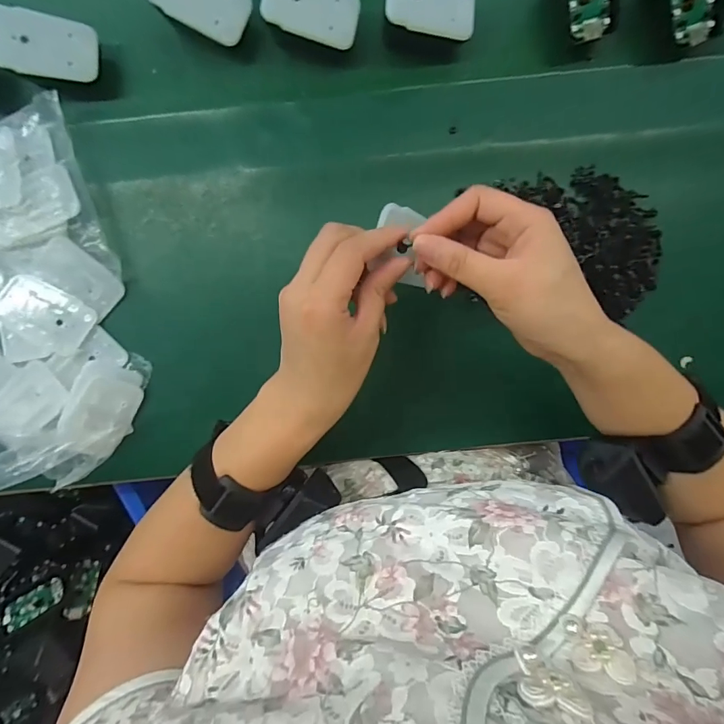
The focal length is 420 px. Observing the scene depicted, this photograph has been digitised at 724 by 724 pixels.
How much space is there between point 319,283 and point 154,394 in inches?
8.33

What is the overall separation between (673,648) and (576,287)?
0.164 meters

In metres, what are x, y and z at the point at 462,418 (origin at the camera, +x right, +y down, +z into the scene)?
(0.111, 0.060, 0.463)

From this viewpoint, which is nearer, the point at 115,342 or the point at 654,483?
the point at 654,483

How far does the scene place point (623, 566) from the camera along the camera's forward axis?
0.184 m

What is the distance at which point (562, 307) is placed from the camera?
0.228m

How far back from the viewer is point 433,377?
46.5 centimetres

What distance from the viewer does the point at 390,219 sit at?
0.248 m

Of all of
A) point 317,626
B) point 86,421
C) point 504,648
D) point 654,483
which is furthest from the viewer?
point 86,421

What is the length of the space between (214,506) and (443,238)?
0.722ft

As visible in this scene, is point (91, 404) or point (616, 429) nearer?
point (616, 429)

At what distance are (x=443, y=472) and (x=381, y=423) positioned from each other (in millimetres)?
137

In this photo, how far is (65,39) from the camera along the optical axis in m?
0.293

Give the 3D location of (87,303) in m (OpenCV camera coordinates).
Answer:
(-0.223, -0.049, 0.336)

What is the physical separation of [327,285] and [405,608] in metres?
0.162

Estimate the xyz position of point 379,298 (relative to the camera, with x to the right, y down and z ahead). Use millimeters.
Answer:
(11, -39, 250)

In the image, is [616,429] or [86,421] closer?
[616,429]

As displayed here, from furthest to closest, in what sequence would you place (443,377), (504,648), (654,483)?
1. (443,377)
2. (654,483)
3. (504,648)

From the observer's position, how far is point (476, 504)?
0.228 metres

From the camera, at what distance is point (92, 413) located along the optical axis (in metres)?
0.332

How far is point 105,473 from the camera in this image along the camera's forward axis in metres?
0.355

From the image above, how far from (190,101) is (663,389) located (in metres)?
0.404

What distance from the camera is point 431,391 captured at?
0.466 metres
